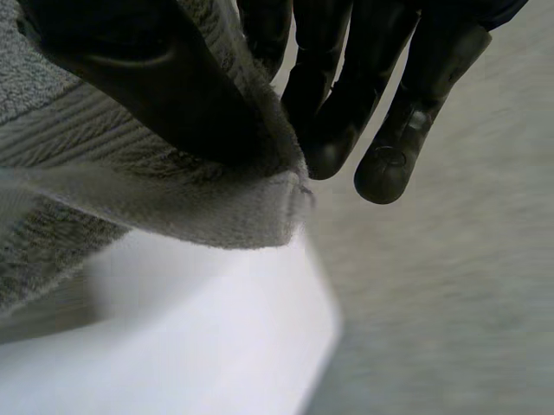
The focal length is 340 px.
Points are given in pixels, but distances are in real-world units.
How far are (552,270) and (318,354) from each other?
1.227ft

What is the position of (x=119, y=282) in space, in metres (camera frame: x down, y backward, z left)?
(0.069, -0.301, 0.137)

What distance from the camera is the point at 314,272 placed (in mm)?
645

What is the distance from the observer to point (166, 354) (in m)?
0.316

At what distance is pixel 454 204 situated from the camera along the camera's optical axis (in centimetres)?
53.6

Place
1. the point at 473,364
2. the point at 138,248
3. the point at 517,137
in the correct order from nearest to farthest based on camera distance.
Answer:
1. the point at 138,248
2. the point at 517,137
3. the point at 473,364

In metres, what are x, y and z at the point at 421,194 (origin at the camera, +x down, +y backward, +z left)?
(-0.017, -0.554, -0.241)

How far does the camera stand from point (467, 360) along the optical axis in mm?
577

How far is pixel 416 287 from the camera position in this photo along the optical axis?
589mm

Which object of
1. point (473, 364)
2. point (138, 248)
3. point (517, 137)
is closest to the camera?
point (138, 248)

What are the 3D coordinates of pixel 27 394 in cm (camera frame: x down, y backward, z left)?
(12.4, -22.1, 16.1)

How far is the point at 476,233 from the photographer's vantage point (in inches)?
20.92

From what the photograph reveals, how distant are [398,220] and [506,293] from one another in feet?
0.647

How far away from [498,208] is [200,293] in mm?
451

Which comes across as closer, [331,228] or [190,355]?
[190,355]

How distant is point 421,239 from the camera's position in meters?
0.569

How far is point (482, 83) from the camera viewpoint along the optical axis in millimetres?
487

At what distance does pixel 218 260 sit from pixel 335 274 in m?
0.297

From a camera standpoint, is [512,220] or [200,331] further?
[512,220]

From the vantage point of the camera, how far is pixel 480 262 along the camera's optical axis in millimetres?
537

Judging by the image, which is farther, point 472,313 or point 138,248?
point 472,313

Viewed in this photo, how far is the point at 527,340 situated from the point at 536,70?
405 millimetres

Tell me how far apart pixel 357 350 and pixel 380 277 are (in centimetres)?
16.4
